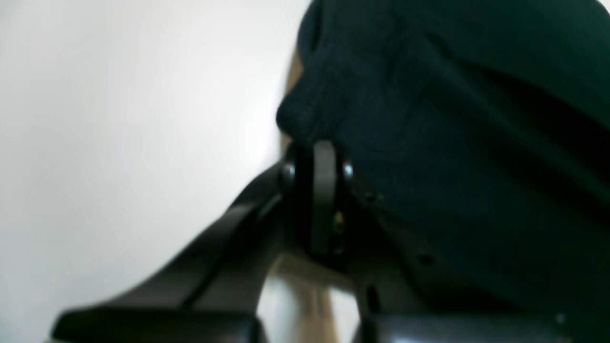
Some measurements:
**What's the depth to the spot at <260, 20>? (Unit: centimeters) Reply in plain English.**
The depth is 17.4 cm.

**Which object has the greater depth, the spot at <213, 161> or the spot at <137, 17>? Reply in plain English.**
The spot at <137, 17>, I'd say.

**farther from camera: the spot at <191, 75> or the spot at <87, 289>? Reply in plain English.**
The spot at <191, 75> is farther.

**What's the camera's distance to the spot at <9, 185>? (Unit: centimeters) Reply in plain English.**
The spot at <9, 185> sits about 12.1 cm away.

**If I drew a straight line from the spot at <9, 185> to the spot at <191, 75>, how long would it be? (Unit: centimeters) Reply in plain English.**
Estimated: 10.3 cm.

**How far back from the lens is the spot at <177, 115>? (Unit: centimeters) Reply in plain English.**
Depth: 14.4 cm.

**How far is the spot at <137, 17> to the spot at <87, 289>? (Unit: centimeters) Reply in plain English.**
About 15.9 cm, straight-line.

